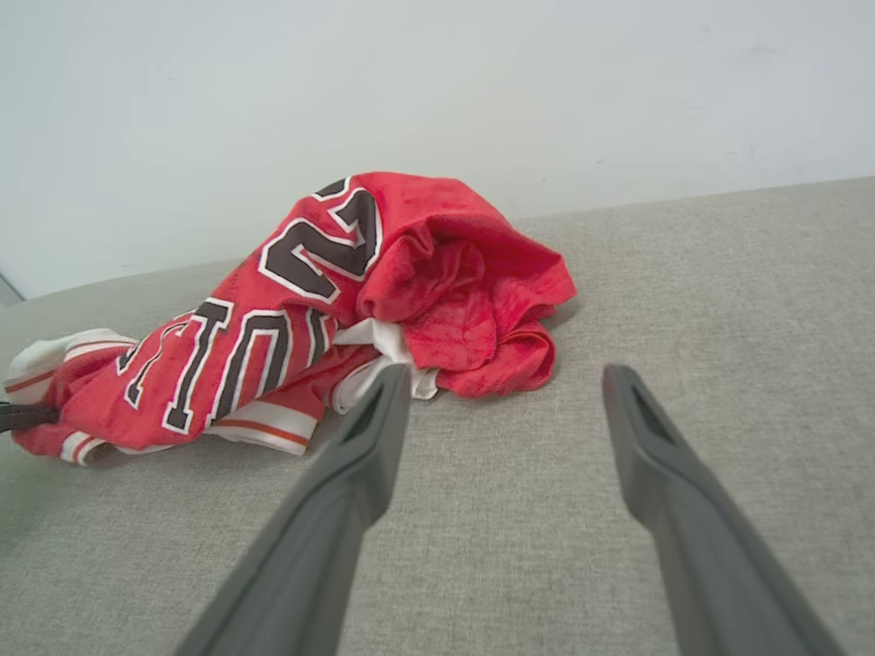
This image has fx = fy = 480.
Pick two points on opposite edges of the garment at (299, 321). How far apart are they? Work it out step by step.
Physical span ≈ 31.5 cm
Edges: (12, 400), (555, 252)
Span in the image = sqrt((555 - 12)^2 + (400 - 252)^2) = 563 px
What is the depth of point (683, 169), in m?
0.552
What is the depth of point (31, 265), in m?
0.790
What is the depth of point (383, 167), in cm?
59.7
